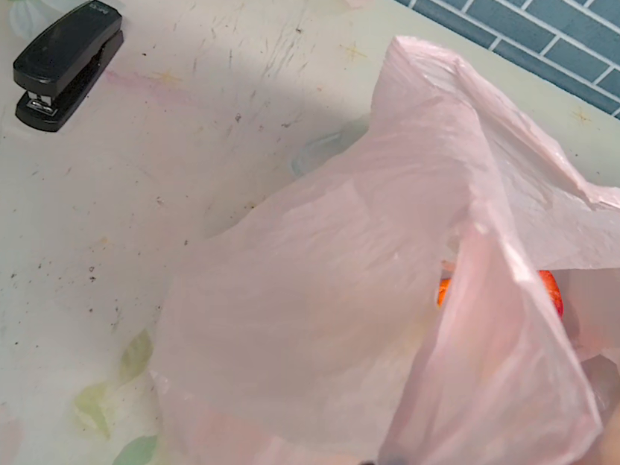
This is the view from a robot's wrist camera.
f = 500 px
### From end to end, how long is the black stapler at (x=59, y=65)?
103 millimetres or so.

